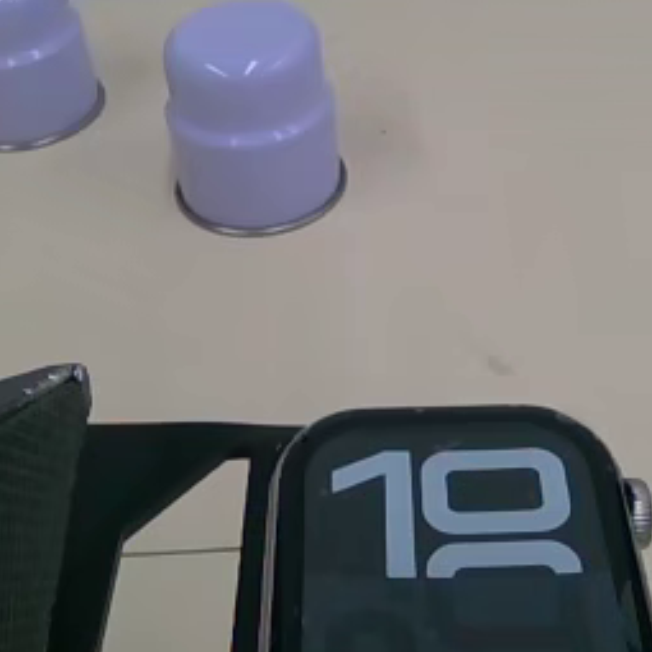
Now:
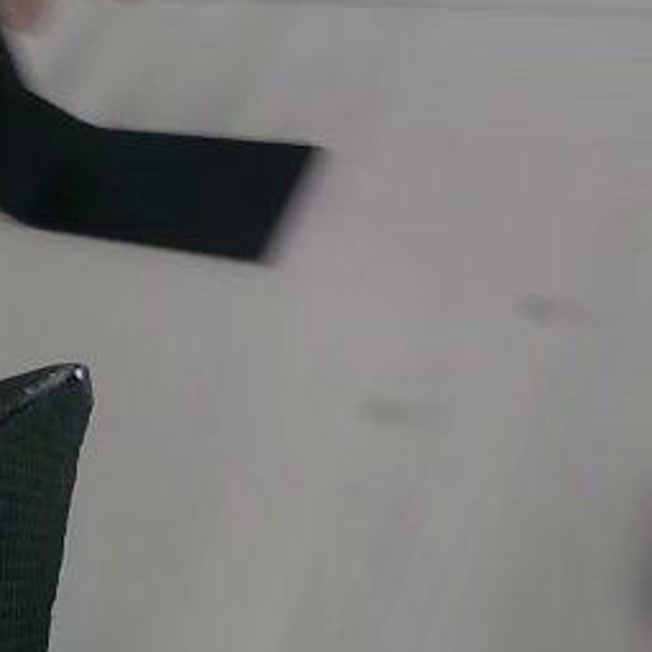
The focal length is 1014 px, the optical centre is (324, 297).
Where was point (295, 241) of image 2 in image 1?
out of view
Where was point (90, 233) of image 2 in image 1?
out of view
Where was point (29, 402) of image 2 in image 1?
on the gripper
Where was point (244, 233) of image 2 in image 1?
out of view
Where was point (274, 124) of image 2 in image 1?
out of view
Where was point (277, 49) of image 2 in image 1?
[158, 651]
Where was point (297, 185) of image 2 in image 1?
out of view
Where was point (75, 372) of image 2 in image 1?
on the gripper
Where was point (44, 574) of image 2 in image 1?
on the gripper
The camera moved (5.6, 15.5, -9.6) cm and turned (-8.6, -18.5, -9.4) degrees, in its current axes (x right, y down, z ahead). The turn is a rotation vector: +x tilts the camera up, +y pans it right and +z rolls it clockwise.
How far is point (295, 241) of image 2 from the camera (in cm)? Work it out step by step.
Same point in image 1: out of view, so can't triangulate
Depth ≈ 32.5 cm
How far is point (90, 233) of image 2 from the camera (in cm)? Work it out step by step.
Same point in image 1: out of view, so can't triangulate
Depth ≈ 34.1 cm
